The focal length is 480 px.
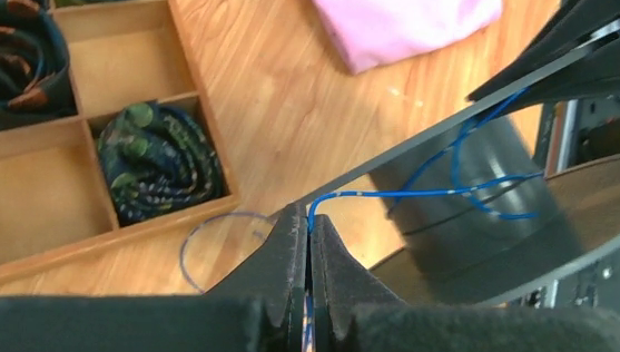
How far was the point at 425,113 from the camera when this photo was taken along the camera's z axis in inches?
19.36

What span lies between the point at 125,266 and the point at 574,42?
0.323 m

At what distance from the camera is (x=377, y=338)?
1.32 inches

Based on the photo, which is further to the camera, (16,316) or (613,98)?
(613,98)

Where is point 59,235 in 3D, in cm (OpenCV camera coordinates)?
(-18.1, 4.3, 34.8)

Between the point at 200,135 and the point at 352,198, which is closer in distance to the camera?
the point at 200,135

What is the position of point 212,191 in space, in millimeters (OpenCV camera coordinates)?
(-72, 11, 354)

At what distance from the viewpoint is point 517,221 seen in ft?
0.706

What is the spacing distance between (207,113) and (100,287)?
15.0 centimetres

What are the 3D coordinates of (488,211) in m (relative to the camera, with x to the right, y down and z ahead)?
(0.080, 0.016, 0.217)

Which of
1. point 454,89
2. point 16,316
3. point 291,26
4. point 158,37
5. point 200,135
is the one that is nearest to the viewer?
point 16,316

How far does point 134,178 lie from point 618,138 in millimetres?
476

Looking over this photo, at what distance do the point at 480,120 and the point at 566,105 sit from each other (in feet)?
1.456

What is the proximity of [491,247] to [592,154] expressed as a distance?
38.8cm

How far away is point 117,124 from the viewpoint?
1.018ft

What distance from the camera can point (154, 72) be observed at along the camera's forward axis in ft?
1.318

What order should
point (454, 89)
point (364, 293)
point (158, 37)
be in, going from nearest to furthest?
point (364, 293), point (158, 37), point (454, 89)

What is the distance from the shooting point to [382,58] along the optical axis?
46.9 cm

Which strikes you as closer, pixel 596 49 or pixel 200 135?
pixel 596 49

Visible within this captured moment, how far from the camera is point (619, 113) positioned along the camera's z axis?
0.570 m

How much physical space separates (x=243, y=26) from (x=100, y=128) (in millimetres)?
170

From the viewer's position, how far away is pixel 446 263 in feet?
0.740

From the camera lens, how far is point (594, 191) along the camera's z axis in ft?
0.725
